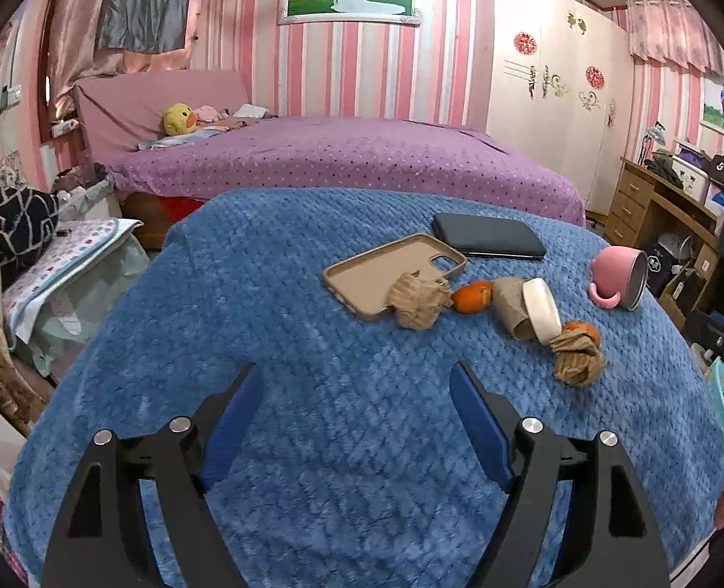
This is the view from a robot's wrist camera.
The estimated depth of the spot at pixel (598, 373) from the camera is 16.8 cm.
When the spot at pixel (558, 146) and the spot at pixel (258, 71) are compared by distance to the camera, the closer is the spot at pixel (558, 146).
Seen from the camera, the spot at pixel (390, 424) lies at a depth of 16.7 cm.
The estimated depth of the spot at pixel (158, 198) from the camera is 97.4 cm.
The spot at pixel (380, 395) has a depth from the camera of 18.3 cm.
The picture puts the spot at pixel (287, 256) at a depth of 30.2 cm.
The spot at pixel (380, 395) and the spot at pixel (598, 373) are 17.4 cm apart.
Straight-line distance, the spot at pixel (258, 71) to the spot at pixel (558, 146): 285.4 cm.
